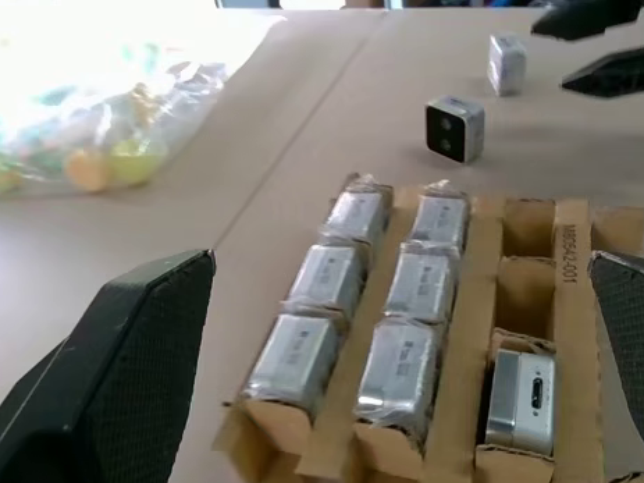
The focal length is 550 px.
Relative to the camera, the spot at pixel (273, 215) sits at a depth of 14.6 inches.
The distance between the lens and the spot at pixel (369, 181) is 12.1 inches.
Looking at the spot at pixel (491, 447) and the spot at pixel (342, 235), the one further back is the spot at pixel (342, 235).
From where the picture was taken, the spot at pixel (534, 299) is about 10.0 inches away.
